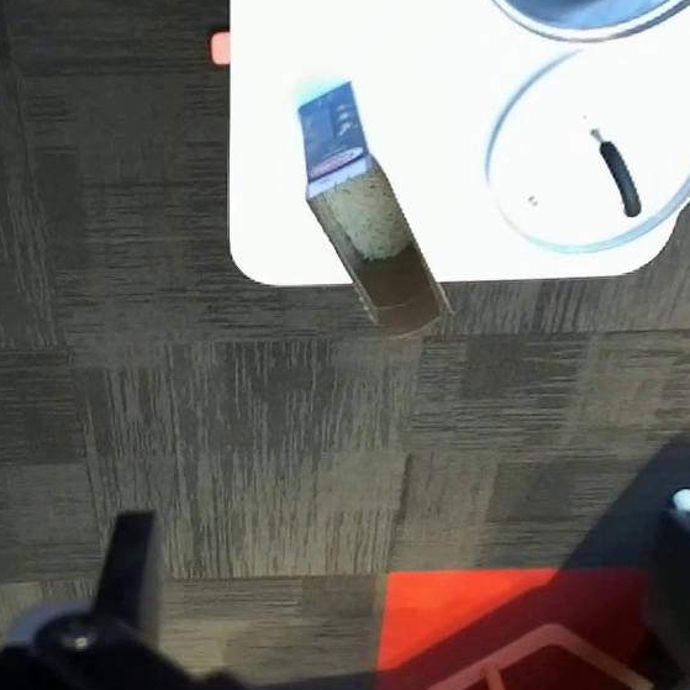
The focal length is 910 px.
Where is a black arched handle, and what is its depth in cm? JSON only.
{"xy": [604, 147], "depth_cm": 60.8}
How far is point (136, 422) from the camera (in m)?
1.637
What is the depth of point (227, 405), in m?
1.614
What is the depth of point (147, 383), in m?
1.581
